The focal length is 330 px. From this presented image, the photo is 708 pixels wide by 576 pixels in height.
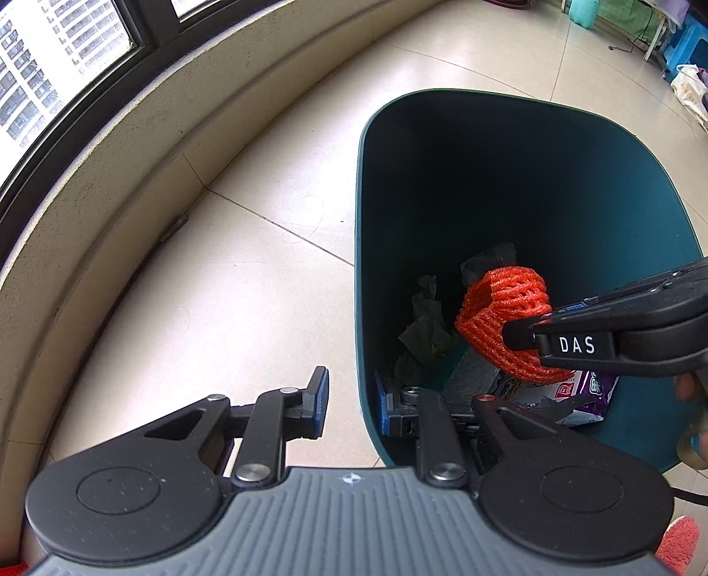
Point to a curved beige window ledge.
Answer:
[133,146]

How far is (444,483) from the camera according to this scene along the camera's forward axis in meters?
0.062

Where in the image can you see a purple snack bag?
(593, 390)

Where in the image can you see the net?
(496, 324)

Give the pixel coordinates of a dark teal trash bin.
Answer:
[361,186]
